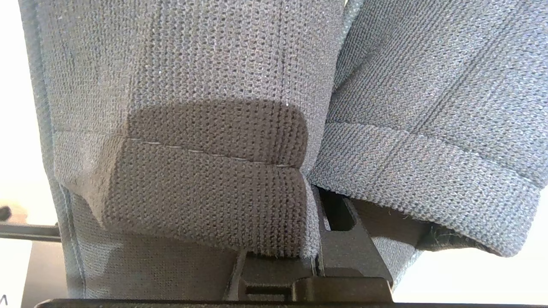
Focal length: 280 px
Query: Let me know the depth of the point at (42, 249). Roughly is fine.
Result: 13 inches
